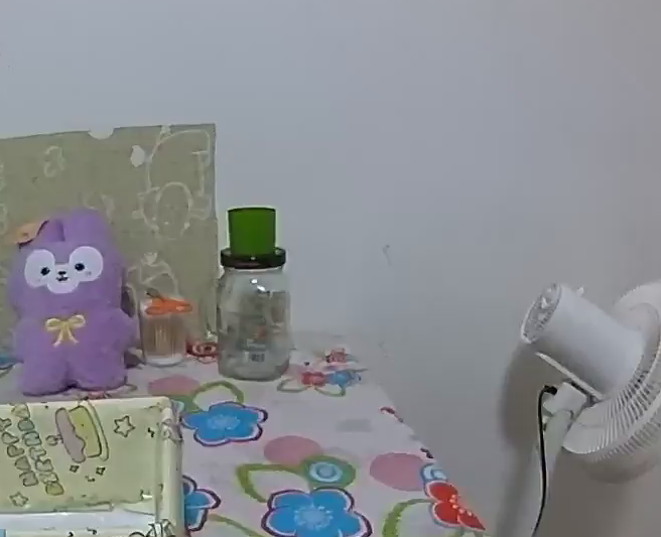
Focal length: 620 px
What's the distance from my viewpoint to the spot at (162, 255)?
From the lens, the spot at (162, 255) is about 76.7 cm away.
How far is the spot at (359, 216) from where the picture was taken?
Judging by eye, the spot at (359, 216) is 82.5 cm from the camera.
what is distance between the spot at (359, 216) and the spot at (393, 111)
The actual distance between the spot at (359, 216) and the spot at (393, 111) is close to 14.9 cm.
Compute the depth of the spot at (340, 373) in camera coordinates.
In this image, the depth of the spot at (340, 373) is roughly 70.9 cm.
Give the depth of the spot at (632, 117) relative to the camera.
The camera's distance to the spot at (632, 117) comes out to 90.8 cm.
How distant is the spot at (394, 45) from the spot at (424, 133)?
The segment joining the spot at (424, 133) and the spot at (394, 45) has a length of 12.3 cm.
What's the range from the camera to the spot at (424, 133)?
Along the camera's viewing axis, the spot at (424, 133) is 82.4 cm out.
